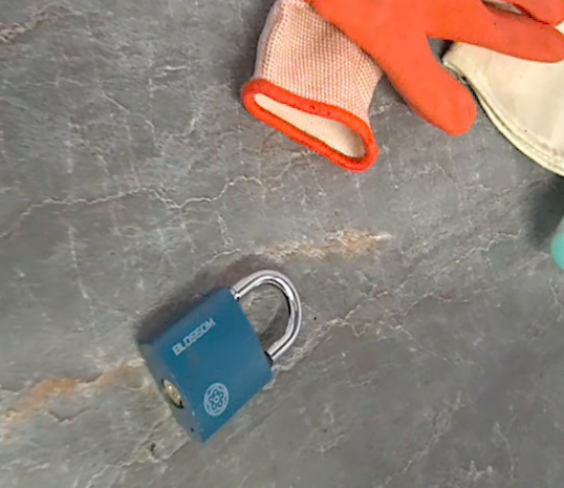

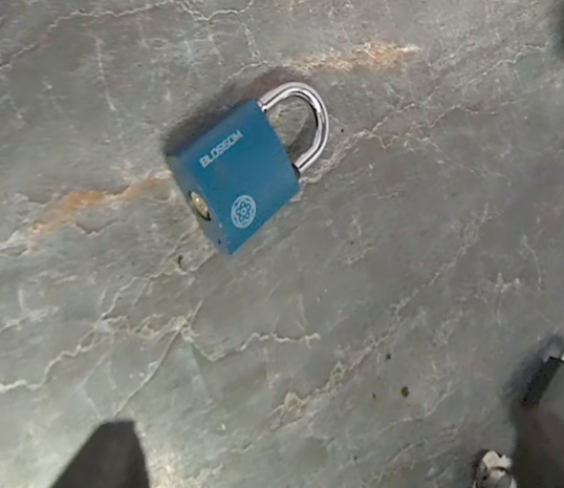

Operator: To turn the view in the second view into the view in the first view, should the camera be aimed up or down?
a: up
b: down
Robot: a
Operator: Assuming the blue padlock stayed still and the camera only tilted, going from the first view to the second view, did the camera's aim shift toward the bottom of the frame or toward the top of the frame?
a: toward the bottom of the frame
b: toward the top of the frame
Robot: a
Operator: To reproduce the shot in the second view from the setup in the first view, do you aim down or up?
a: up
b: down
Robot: b
